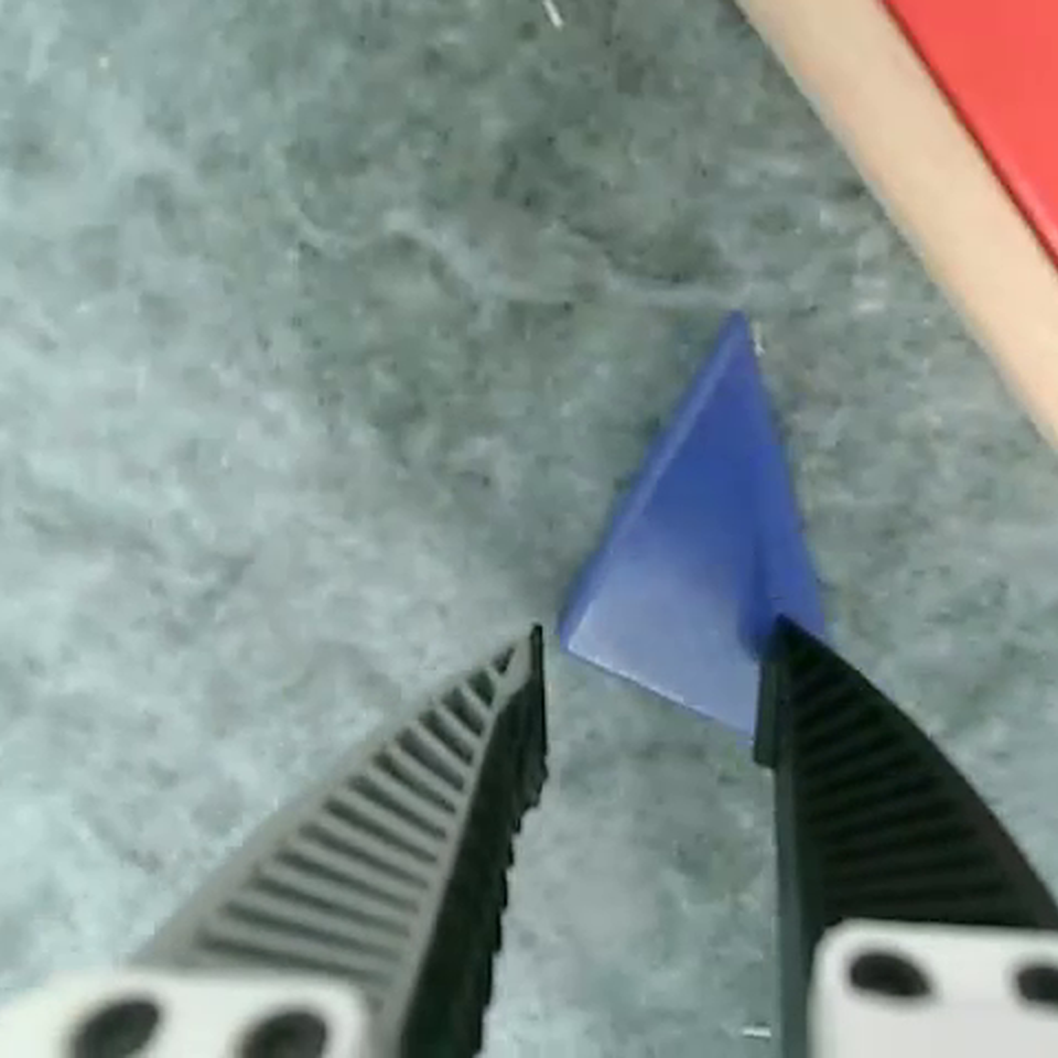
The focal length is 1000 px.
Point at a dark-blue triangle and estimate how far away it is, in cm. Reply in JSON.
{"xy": [704, 530], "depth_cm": 11.9}
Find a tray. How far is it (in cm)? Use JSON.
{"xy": [968, 219], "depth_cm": 10.1}
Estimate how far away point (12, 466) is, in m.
0.12
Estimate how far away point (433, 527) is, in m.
0.12
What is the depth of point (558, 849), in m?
0.14
